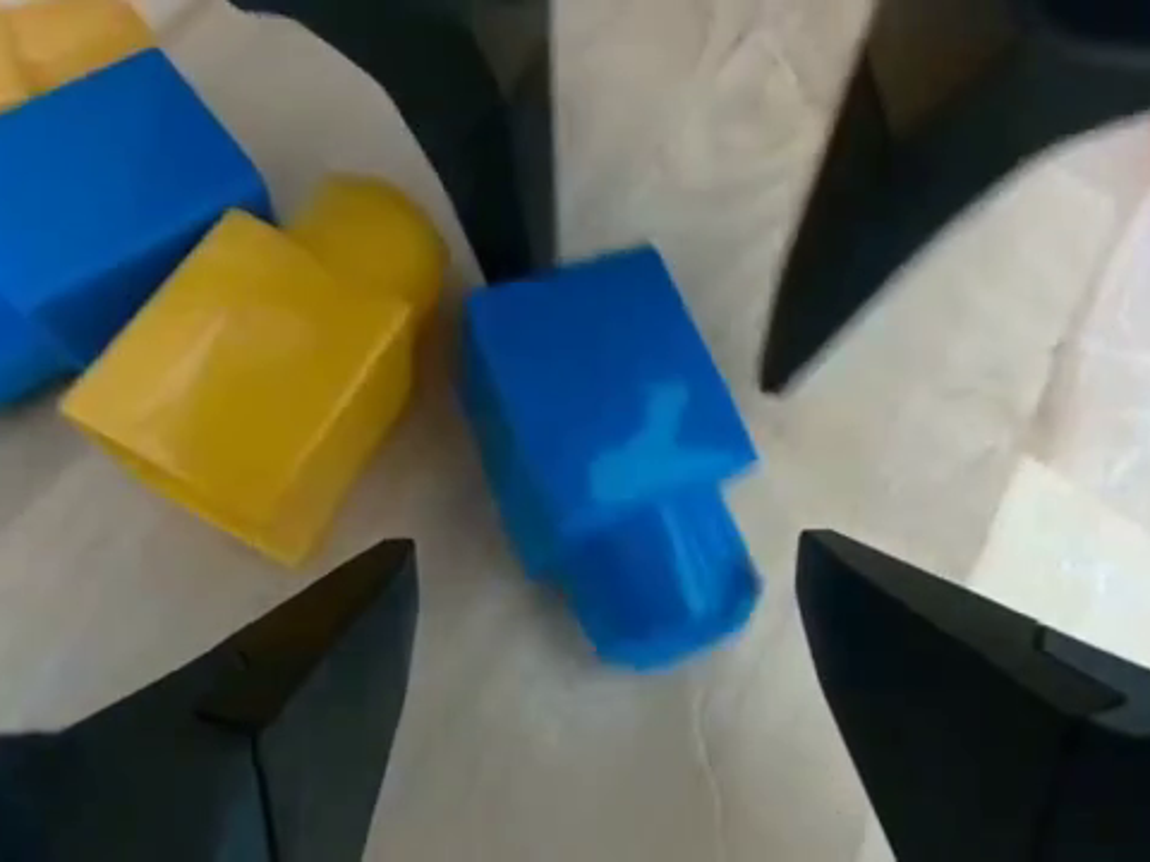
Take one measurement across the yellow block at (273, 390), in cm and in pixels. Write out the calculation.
Real size ~ 3.8 cm
Edge pixels: (145, 307), (371, 455)
Size in the image = sqrt((371 - 145)**2 + (455 - 307)**2) = 270 px
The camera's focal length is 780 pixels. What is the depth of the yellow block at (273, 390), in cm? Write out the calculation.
Distance = focal length * real size / size in the image = 780 * 3.8 / 270 = 11.0 cm
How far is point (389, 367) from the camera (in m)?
0.11
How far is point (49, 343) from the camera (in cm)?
11.2
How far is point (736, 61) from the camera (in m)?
0.18
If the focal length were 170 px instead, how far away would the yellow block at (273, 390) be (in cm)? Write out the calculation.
Distance = focal length * real size / size in the image = 170 * 3.8 / 270 = 2.4 cm
